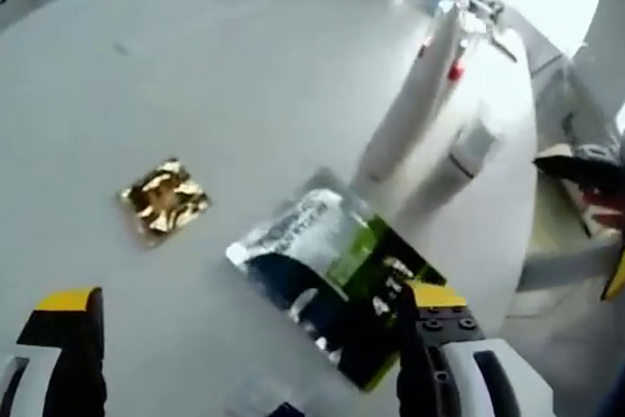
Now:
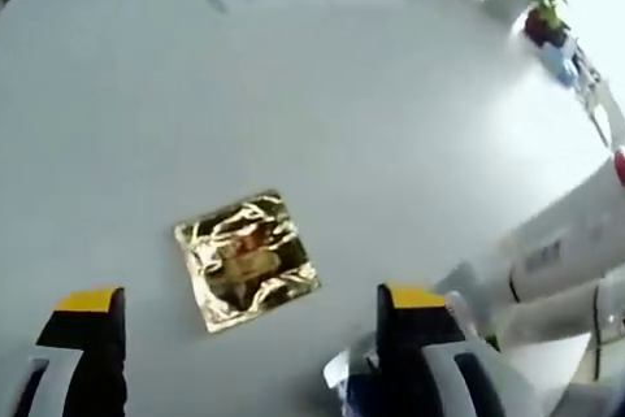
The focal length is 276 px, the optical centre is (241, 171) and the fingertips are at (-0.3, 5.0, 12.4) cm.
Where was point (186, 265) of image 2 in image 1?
[129, 212]
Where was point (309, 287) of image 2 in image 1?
[206, 206]
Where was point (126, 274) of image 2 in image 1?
[88, 237]
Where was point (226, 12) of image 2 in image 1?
[132, 50]
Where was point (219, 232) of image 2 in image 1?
[145, 188]
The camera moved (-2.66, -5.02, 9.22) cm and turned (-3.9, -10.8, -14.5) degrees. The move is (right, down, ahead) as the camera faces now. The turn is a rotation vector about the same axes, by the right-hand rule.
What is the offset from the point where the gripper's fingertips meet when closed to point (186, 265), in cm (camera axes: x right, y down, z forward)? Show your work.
Match in image 1: (129, 212)
Lens distortion: small
Without the rotation = (129, 212) rotated by (3.9, 10.8, 14.5) degrees = (182, 170)
Parallax in y = 170 - 265 = -95 px
Pixels from centre = 170 - 171 = -1 px
Depth = (focal length × move down - pixels from centre × move ahead) / parallax = (276 × (-5.02) - (-1) × 9.22) / (-95) = (-1385.52 - (-9.22)) / (-95) = -1376.3 / (-95) = 14.5 cm
Right of the camera ≈ -3.0 cm
Down from the camera ≈ 5.3 cm
From the fingertips = (right, down, depth) - fingertips = (-3.0, 5.3, 14.5) - (-0.3, 5.0, 12.4) = (-2.7, 0.3, 2.1) cm
Between the fingers? no
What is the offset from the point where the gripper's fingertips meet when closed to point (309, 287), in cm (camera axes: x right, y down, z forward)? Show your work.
Match in image 1: (206, 206)
Lens distortion: too large to triangulate
Estimated depth ≈ 13.2 cm
Right of the camera ≈ 3.6 cm
Down from the camera ≈ 6.1 cm
From the fingertips = (right, down, depth) - fingertips = (3.6, 6.1, 13.2) - (-0.3, 5.0, 12.4) = (3.9, 1.1, 0.8) cm
Between the fingers? maybe
